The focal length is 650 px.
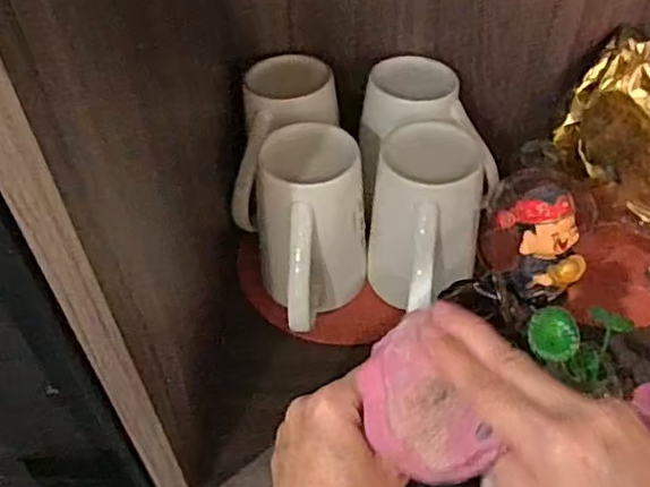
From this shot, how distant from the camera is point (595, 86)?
477mm

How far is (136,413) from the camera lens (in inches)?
11.95

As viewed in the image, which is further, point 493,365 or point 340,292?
point 340,292

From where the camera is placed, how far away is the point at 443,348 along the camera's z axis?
0.305 meters

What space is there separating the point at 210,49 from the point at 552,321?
0.960 feet

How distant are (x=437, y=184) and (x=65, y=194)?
244mm

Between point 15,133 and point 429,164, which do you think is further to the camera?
point 429,164

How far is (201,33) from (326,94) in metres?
0.097

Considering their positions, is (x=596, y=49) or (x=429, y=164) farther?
(x=596, y=49)

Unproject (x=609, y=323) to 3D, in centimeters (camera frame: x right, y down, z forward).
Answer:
(15.6, 4.4, 35.7)

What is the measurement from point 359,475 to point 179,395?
10.5cm

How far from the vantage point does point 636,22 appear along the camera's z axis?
1.524 ft

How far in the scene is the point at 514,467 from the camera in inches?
11.02

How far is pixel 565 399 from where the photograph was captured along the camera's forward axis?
27.8 cm

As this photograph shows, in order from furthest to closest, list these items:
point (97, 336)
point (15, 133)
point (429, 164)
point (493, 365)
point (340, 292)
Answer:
1. point (340, 292)
2. point (429, 164)
3. point (493, 365)
4. point (97, 336)
5. point (15, 133)

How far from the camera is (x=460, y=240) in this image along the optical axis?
42.8 cm

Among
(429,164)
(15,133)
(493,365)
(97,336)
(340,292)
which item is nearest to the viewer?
(15,133)

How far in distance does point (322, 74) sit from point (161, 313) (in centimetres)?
23.6

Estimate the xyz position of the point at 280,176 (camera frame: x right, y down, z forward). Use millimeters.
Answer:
(-28, -42, 403)

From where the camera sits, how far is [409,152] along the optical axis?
409 mm

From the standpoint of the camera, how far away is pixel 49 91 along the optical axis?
19.7 cm

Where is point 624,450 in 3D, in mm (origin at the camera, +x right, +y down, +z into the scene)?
(122, 84, 265)

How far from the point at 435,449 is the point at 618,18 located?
33.7cm
